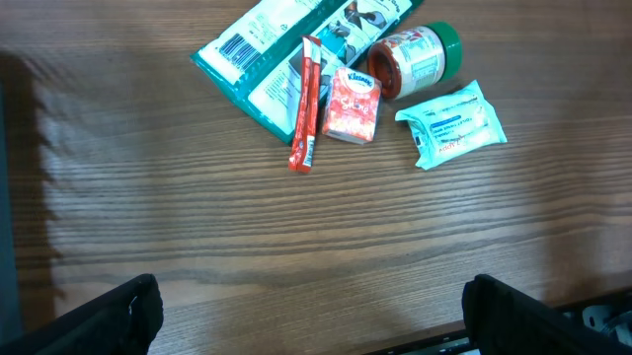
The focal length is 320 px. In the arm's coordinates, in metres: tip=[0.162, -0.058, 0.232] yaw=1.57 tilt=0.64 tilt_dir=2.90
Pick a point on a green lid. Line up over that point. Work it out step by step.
Green lid: at (444, 30)
Where the gripper would land: (274, 247)
Error right in the picture ≈ 0.171 m
Error up in the picture ≈ 0.229 m
Picture right, in the arm's axes = (cos(yaw), sin(yaw)) = (cos(1.57), sin(1.57)) = (0.001, 1.000)
Picture up, in the arm's axes = (-sin(yaw), cos(yaw)) = (-1.000, 0.001)
Move = error right · picture right + error up · picture up = 0.171 · (0.001, 1.000) + 0.229 · (-1.000, 0.001) = (-0.229, 0.171) m
Target = tip + move = (0.162, -0.058) + (-0.229, 0.171) = (-0.067, 0.113) m
Distance to move = √((-0.229)² + 0.171²) = 0.286 m
Lined up already (within 0.02 m)? 0.286 ≥ 0.02, so no
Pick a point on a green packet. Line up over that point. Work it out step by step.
Green packet: at (249, 60)
Where the gripper would land: (274, 247)
Error right in the picture ≈ -0.033 m
Error up in the picture ≈ 0.198 m
Picture right, in the arm's axes = (cos(yaw), sin(yaw)) = (cos(1.57), sin(1.57)) = (0.001, 1.000)
Picture up, in the arm's axes = (-sin(yaw), cos(yaw)) = (-1.000, 0.001)
Move = error right · picture right + error up · picture up = -0.033 · (0.001, 1.000) + 0.198 · (-1.000, 0.001) = (-0.198, -0.033) m
Target = tip + move = (0.162, -0.058) + (-0.198, -0.033) = (-0.036, -0.091) m
Distance to move = √((-0.198)² + (-0.033)²) = 0.201 m
Lined up already (within 0.02 m)? 0.201 ≥ 0.02, so no
